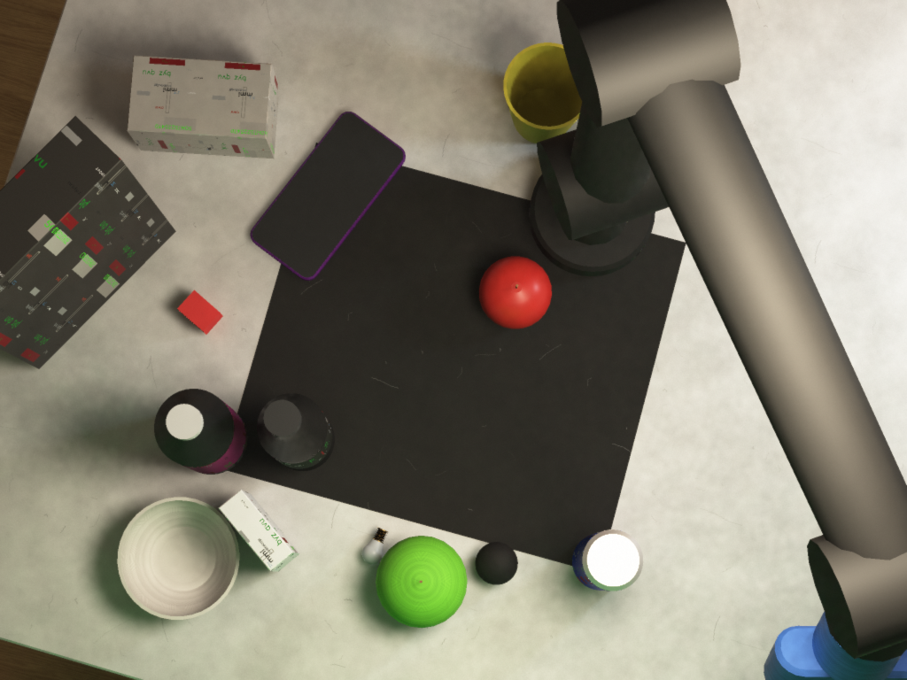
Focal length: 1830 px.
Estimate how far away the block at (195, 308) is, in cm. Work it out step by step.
True size: about 3.7 cm
Endpoints: (185, 299), (214, 325)
Size in pixels = sqrt((214 - 185)^2 + (325 - 299)^2) = 39 px
Distance = focal length * true size / size in pixels = 1830 * 3.7 / 39 = 173.6 cm
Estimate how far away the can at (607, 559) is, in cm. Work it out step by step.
True size: about 5.2 cm
Endpoints: (607, 529), (607, 590)
Size in pixels = 590 - 529 = 61 px
Distance = focal length * true size / size in pixels = 1830 * 5.2 / 61 = 156.0 cm
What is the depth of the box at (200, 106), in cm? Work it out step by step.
True size: about 13.5 cm
Endpoints: (129, 102), (276, 111)
Size in pixels = sqrt((276 - 129)^2 + (111 - 102)^2) = 147 px
Distance = focal length * true size / size in pixels = 1830 * 13.5 / 147 = 168.1 cm
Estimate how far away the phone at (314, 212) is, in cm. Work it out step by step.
True size: about 15.9 cm
Endpoints: (278, 260), (378, 130)
Size in pixels = sqrt((378 - 278)^2 + (260 - 130)^2) = 164 px
Distance = focal length * true size / size in pixels = 1830 * 15.9 / 164 = 177.4 cm
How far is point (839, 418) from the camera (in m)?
1.261
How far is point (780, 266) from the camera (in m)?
1.237
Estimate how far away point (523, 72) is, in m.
1.714
